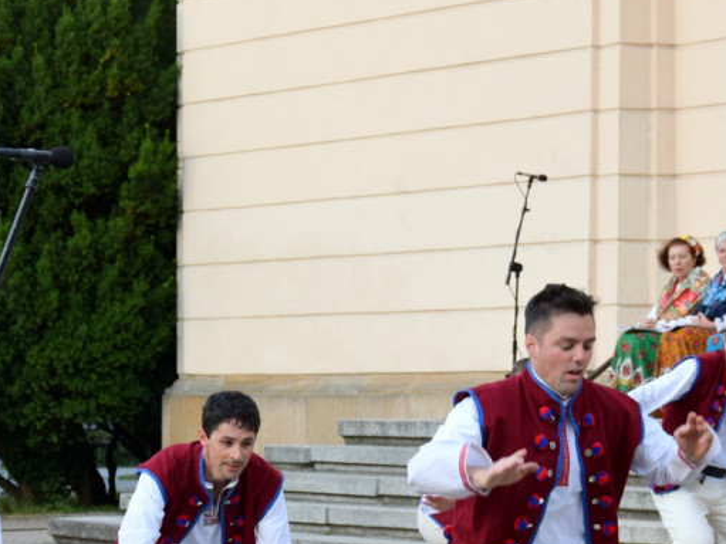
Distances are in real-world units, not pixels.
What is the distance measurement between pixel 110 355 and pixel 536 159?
5.09 m

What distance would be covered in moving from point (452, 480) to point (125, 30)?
14995mm

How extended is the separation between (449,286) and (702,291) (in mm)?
3561

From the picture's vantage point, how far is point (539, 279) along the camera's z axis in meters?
18.2

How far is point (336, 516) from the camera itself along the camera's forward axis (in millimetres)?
16018

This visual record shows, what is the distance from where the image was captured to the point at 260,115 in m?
20.3

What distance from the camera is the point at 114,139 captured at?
2054cm

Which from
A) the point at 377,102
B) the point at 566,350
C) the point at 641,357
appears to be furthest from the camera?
the point at 377,102

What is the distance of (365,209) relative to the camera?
19442 millimetres

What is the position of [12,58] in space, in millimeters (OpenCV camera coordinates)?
(-3565, -2171, 20192)

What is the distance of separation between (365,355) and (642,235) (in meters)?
3.13

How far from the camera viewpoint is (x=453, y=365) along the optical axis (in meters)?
18.7

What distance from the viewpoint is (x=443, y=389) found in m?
18.5

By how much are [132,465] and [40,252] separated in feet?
27.0

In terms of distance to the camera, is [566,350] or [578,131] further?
[578,131]

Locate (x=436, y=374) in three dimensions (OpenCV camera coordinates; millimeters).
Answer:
(692, 960, 18778)

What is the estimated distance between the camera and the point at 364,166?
766 inches

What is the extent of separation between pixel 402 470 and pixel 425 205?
10.5ft

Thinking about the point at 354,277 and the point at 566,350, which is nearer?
the point at 566,350

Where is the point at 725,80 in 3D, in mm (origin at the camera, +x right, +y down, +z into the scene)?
(3112, -1647, 17547)

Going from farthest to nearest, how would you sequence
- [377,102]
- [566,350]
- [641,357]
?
[377,102]
[641,357]
[566,350]

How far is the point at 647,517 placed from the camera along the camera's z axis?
14.1 meters
